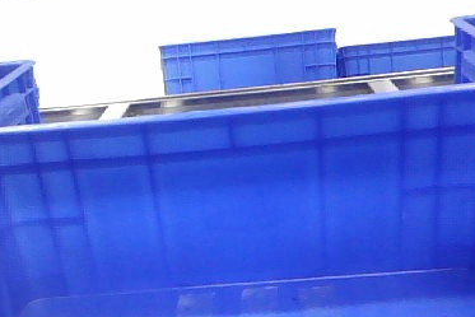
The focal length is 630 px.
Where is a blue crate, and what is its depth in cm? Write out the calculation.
Position in the image: (303, 55)
Endpoints: (163, 70), (334, 53)
Size in pixels = √((334 - 163)² + (70 - 53)²) = 172 px
True size ≈ 41.2 cm
Depth = focal length · true size / size in pixels = 630 · 41.2 / 172 = 150.9 cm
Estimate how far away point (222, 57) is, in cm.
151.2
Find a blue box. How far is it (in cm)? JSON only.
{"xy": [419, 245], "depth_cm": 53.5}
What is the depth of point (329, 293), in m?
0.531
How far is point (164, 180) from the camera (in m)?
0.518
